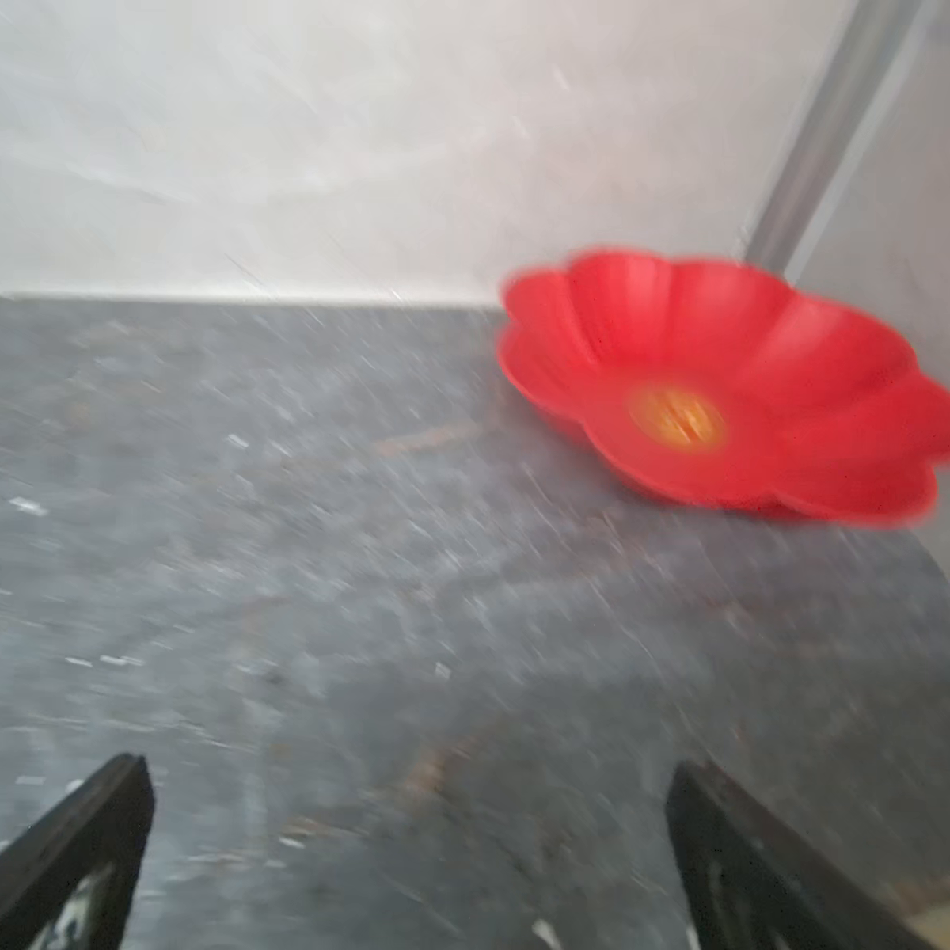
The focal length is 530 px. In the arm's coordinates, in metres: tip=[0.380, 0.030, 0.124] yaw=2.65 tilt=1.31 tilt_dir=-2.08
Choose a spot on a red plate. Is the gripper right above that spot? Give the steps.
Red plate: pixel (731, 386)
Where the gripper would land: (388, 922)
Offset right in the image ~ 0.234 m
Offset up in the image ~ 0.277 m
Image right, in the arm's axes = (cos(yaw), sin(yaw)) = (cos(2.65), sin(2.65)) = (-0.882, 0.472)
Image up, in the arm's axes = (-sin(yaw), cos(yaw)) = (-0.472, -0.882)
Move = offset right * image right + offset up * image up = 0.234 * (-0.882, 0.472) + 0.277 * (-0.472, -0.882) = (-0.337, -0.134) m
Target = tip + move = (0.380, 0.030) + (-0.337, -0.134) = (0.043, -0.104) m
Distance to move = sqrt((-0.337)**2 + (-0.134)**2) = 0.363 m
Lined up (within 0.02 m)? 0.363 >= 0.02, so no
